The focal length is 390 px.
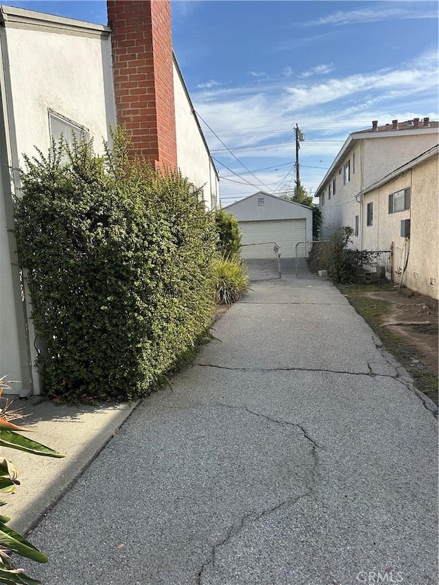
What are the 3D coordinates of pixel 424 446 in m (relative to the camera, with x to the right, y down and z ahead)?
(1.63, 1.22, 3.12)

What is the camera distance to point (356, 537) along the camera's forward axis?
2.18m

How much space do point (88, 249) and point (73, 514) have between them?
7.07ft

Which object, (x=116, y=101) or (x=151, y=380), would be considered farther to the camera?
(x=116, y=101)

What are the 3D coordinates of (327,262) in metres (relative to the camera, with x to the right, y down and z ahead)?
(4.08, -1.14, 14.86)

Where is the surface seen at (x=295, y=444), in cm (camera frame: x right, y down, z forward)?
(62, 123, 320)

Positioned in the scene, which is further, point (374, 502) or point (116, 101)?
point (116, 101)

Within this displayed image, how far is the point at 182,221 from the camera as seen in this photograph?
14.8 feet

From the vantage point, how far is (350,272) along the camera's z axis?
13.1 m

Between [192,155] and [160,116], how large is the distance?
3600 millimetres

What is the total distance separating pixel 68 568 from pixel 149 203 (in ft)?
9.95

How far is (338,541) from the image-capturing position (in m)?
2.16

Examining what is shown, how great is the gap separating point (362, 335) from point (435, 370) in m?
1.72

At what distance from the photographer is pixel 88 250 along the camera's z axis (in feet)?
11.9

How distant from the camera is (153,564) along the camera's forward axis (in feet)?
6.71

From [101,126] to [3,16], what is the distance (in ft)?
6.31

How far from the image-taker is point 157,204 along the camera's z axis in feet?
13.5

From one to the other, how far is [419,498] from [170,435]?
1.90 meters

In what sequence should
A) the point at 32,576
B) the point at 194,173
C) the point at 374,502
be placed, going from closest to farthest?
the point at 32,576
the point at 374,502
the point at 194,173

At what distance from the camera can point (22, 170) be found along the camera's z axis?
3775mm

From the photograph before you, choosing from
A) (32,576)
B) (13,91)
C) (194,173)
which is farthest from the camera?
(194,173)

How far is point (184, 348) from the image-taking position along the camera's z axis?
4668 mm

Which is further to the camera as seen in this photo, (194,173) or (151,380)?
(194,173)
